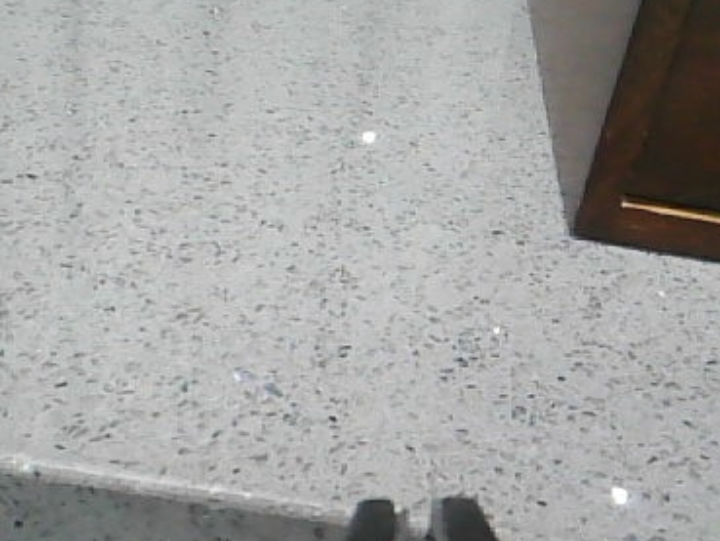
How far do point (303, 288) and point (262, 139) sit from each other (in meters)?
0.079

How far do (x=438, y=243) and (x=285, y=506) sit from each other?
4.07 inches

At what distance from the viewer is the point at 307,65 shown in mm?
352

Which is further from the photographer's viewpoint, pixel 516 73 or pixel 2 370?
pixel 516 73

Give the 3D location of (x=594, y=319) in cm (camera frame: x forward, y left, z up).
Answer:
(24.1, -6.0, -1.2)

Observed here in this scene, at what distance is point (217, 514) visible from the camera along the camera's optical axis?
0.180 meters

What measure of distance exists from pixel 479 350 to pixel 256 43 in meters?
0.185

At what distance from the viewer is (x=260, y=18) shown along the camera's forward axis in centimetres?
38.5

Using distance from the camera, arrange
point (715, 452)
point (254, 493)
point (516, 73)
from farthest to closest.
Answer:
point (516, 73), point (715, 452), point (254, 493)

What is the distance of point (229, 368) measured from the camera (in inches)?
8.21

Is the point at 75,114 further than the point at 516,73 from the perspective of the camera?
No

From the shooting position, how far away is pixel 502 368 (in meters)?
0.220

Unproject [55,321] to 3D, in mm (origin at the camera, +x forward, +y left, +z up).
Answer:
(214, 66, -11)

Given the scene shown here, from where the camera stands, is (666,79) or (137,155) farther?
(137,155)

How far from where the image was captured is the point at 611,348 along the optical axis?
0.232 metres

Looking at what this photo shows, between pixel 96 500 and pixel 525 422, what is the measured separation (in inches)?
3.48

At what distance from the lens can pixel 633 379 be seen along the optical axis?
223mm

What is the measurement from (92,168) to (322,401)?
10.8 cm

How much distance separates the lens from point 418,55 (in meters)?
0.378

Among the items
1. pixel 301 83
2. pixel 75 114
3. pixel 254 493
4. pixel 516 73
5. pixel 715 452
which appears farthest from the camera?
pixel 516 73

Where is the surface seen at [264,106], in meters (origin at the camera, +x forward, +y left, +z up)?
(0.320, 0.031, 0.054)

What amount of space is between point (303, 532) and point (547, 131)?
197 millimetres

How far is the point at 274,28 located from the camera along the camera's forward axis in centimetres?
37.9
